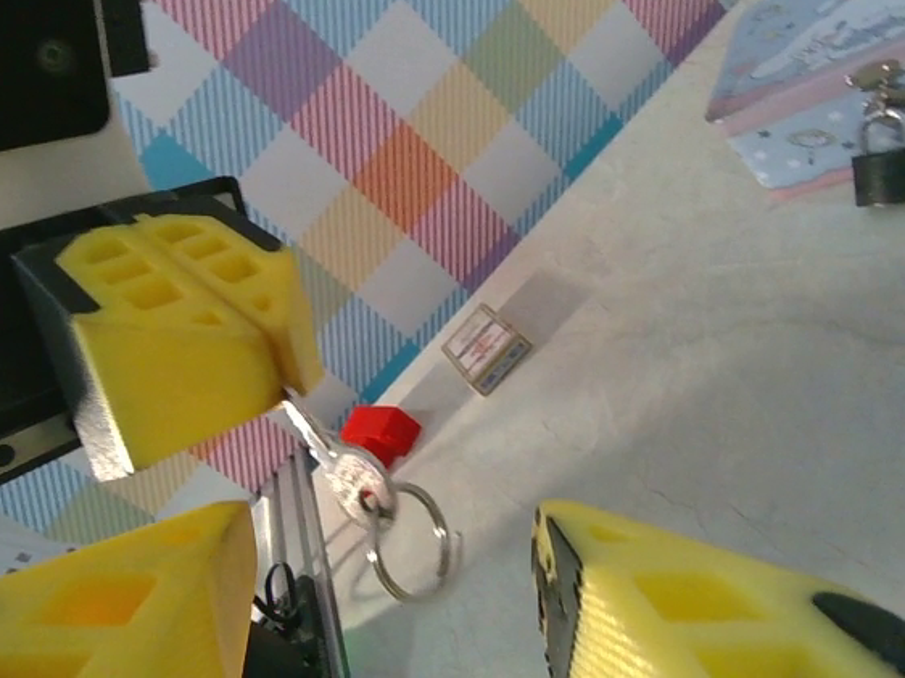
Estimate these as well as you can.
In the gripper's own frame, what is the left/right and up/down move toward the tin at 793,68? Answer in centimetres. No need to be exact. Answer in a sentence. Aligning the claw with the tin at 793,68 in the gripper's own frame takes 23 centimetres to the right and 3 centimetres up.
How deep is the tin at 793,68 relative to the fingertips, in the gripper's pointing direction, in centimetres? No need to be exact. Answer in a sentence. Moving straight along its axis, the tool tip reaches the level of the tin at 793,68 after 31 centimetres.
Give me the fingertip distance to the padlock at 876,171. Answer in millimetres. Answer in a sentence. The distance separating the padlock at 876,171 from the fingertips is 369 millimetres.
